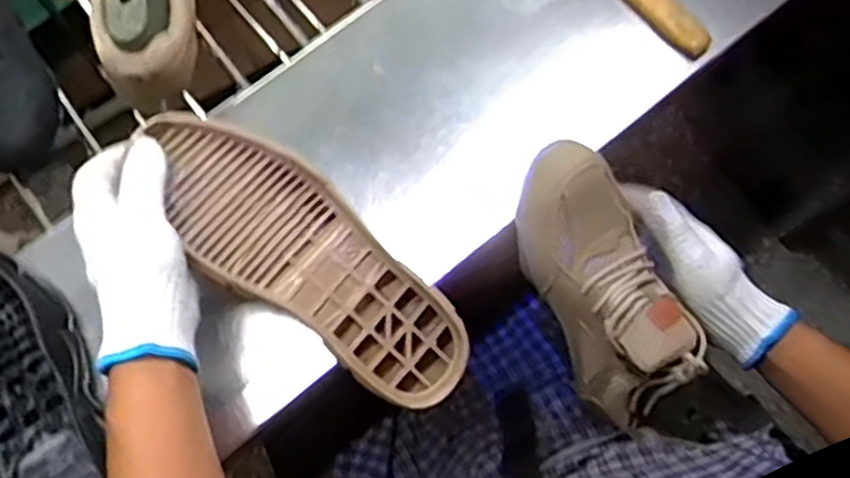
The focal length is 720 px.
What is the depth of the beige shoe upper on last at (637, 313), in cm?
56.0
